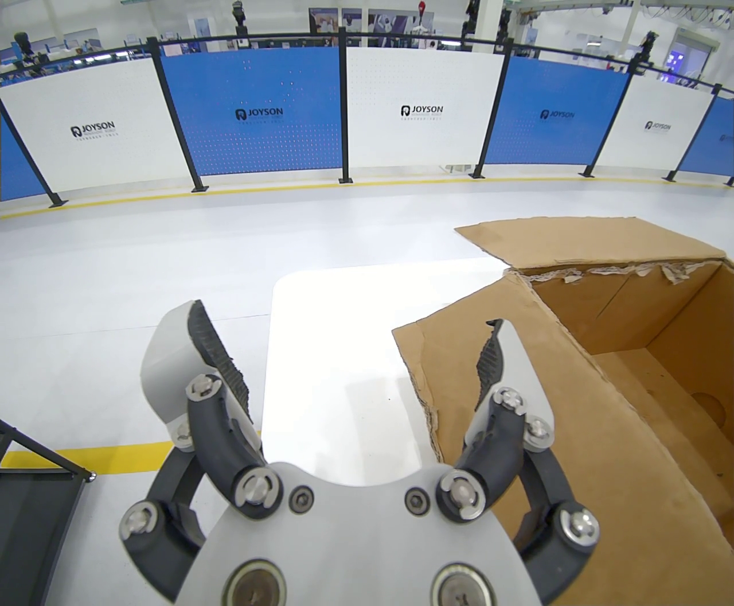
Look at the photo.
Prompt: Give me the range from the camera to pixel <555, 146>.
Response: It's about 2.87 metres away.

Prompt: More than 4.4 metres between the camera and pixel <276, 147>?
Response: No

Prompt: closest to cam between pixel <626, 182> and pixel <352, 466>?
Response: Should be pixel <352, 466>.

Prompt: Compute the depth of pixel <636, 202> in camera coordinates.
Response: The camera is 2.63 metres from pixel <636, 202>.

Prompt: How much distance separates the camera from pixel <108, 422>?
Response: About 1.01 metres from the camera.

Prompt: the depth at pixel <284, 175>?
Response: Looks like 2.68 metres.

